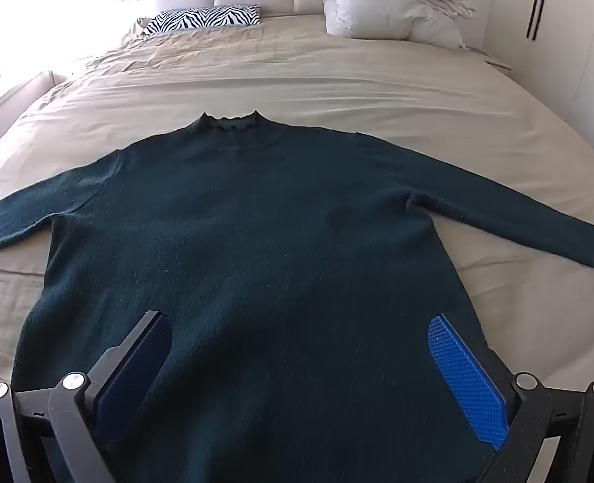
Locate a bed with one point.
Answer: x=309, y=71
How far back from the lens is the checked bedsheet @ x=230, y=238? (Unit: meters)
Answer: No checked bedsheet visible.
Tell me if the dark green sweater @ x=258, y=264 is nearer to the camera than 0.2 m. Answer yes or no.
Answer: No.
